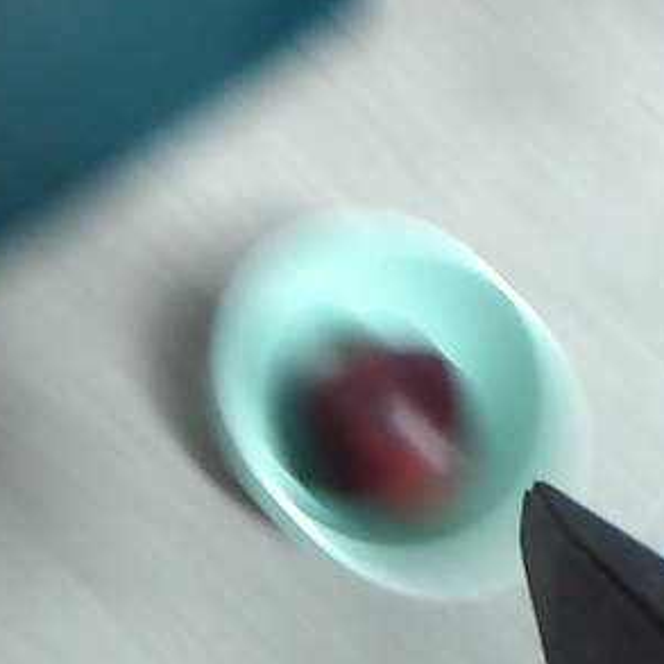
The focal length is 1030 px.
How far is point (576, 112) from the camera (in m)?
0.490
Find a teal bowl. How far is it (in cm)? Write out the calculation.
Pixel: (347, 270)
Edge pixels: (300, 536), (487, 266)
Size in pixels = √((487 - 300)² + (536 - 266)²) = 328 px
Actual size ≈ 12.0 cm
Depth = focal length × actual size / size in pixels = 1030 × 12.0 / 328 = 37.7 cm
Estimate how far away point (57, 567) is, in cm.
33.2
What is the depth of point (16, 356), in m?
0.355
